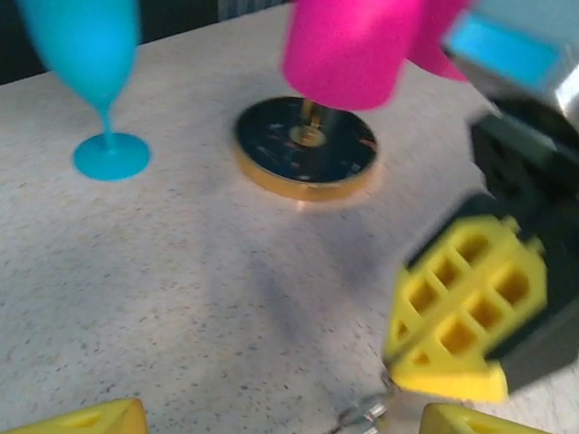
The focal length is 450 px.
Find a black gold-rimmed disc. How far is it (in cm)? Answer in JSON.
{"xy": [326, 169], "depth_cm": 44.0}
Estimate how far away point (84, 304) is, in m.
0.338
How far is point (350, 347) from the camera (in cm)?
34.1
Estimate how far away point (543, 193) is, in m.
0.146
